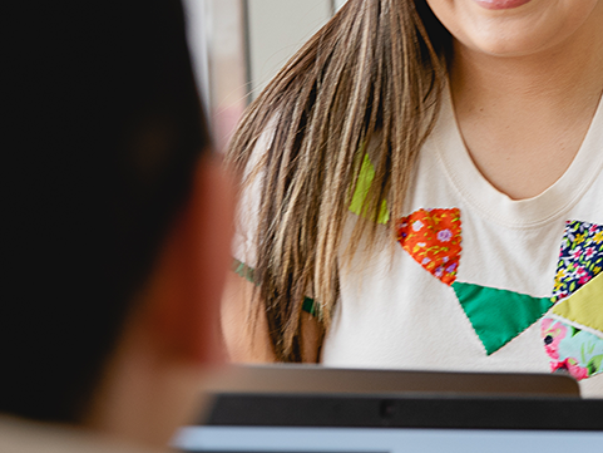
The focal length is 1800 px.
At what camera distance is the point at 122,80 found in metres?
0.37

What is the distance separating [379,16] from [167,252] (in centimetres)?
122

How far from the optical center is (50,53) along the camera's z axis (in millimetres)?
355

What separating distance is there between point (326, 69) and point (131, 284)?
1.23 m

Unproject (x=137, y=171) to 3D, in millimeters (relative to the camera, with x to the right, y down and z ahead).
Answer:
(-33, -11, 376)

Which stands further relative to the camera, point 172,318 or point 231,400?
point 231,400

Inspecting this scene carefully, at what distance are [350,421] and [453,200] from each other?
642 millimetres

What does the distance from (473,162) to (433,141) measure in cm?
4

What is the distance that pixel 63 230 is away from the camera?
0.36 metres

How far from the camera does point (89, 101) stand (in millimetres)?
363

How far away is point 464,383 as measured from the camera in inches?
38.4

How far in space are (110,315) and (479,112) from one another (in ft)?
4.00

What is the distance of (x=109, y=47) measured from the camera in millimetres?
365

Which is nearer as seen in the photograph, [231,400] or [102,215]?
[102,215]

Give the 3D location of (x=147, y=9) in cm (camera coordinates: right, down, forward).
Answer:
(-3, -4, 37)

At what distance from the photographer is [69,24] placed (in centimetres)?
36

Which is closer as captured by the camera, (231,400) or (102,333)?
(102,333)

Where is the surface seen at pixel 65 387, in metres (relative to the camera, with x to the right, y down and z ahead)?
(-0.05, 0.03, 0.37)

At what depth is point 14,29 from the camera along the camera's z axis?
35cm

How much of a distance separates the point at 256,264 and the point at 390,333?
134mm

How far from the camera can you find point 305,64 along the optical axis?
162 centimetres
